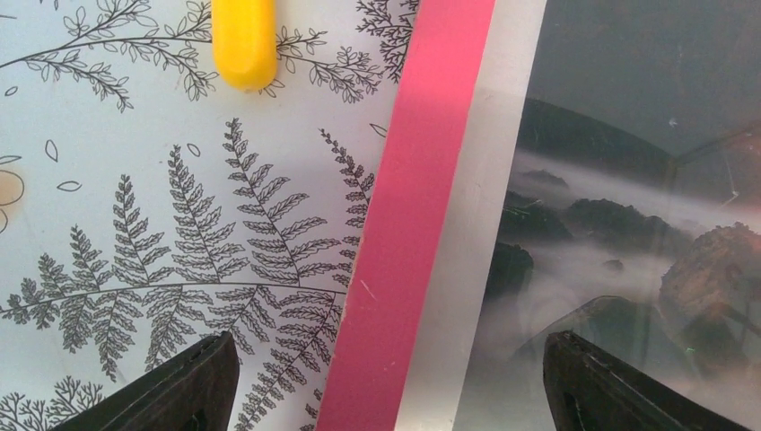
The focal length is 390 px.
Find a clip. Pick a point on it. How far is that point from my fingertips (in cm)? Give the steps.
Where the fingertips would meet: at (389, 354), depth ≈ 9.5 cm
Clip: at (244, 47), depth ≈ 10.9 cm
Ahead = object depth - fingertip depth = 10.9 - 9.5 = 1.4 cm
Right of the fingertips ≈ -4.1 cm
Down from the fingertips ≈ -8.2 cm
Straight-line distance = √(ahead² + right² + down²) = √(1.4² + (-4.1)² + (-8.2)²) = 9.3 cm
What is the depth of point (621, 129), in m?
0.130
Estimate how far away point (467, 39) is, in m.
0.103
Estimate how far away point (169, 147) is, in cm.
12.1
